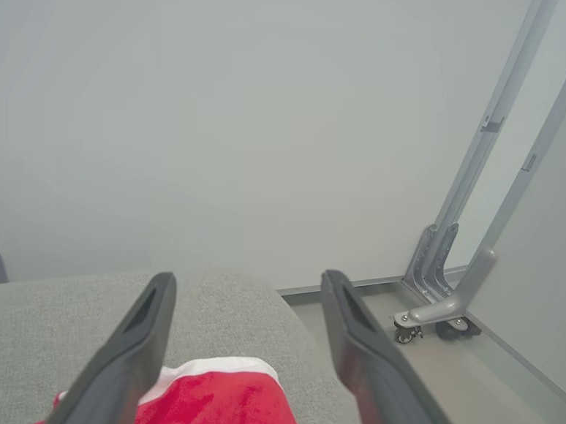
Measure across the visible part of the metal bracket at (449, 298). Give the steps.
Real span ≈ 21.7 cm
Edge pixels: (410, 328), (492, 267)
Span in pixels = √((492 - 410)² + (328 - 267)²) = 102 px
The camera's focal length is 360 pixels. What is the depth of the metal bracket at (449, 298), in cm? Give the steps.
Distance = focal length · real span / span in pixels = 360 · 21.7 / 102 = 76.6 cm
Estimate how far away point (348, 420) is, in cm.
26.2
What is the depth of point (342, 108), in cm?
65.1
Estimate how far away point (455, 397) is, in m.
0.728
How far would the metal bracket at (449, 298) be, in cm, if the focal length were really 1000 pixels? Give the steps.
Distance = focal length · real span / span in pixels = 1000 · 21.7 / 102 = 212.7 cm
